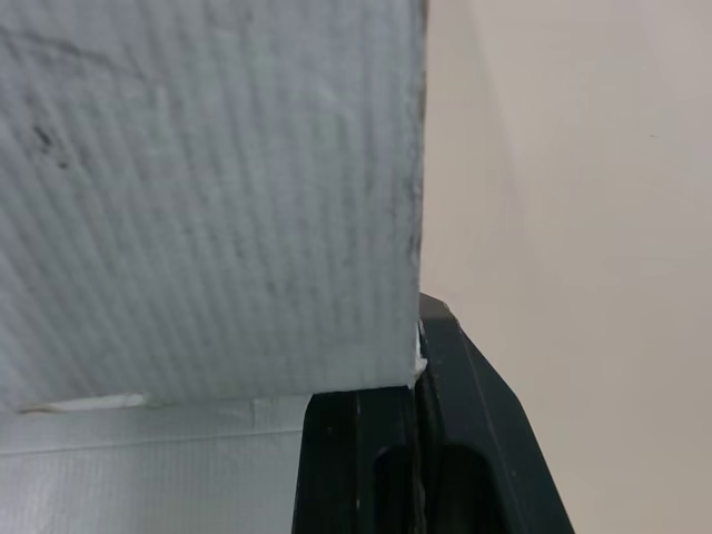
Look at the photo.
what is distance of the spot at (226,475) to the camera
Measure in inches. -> roughly 3.5 in
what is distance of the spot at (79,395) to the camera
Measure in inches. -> roughly 2.5 in
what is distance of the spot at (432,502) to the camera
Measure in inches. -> roughly 2.4 in
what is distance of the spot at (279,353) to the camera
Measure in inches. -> roughly 2.3 in
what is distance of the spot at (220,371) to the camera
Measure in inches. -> roughly 2.4 in
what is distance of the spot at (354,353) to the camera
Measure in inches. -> roughly 2.4 in
